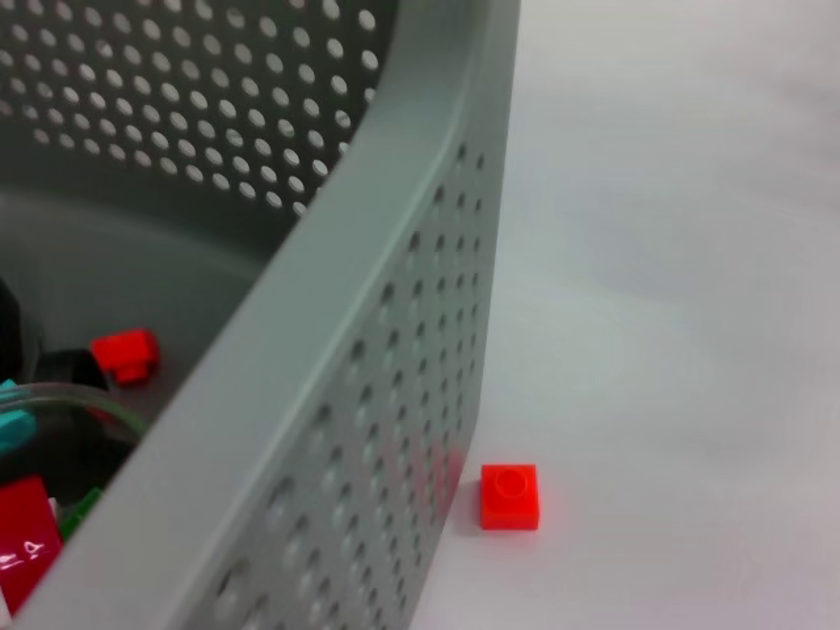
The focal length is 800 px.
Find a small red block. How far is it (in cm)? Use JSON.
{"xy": [508, 484], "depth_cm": 22.4}
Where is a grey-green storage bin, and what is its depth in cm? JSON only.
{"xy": [211, 193], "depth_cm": 27.3}
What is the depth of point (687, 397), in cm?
25.1
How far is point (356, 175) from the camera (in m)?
0.083
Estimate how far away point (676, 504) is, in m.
0.229
